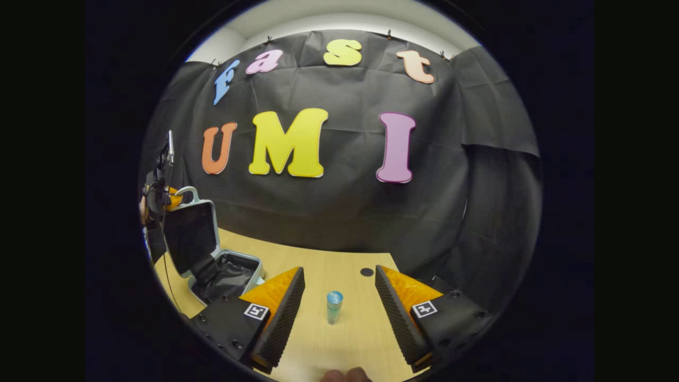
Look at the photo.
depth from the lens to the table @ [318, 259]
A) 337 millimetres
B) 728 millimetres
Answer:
B
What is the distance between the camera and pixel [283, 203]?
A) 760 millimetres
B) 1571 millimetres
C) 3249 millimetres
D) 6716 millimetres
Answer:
A
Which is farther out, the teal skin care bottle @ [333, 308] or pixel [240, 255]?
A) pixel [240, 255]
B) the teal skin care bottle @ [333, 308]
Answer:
A
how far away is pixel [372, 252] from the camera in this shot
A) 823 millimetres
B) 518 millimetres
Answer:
A
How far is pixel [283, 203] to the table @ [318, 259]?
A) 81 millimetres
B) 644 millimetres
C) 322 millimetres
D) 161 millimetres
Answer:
C
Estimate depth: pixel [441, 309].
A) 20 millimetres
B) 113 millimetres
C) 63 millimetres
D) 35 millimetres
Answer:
C
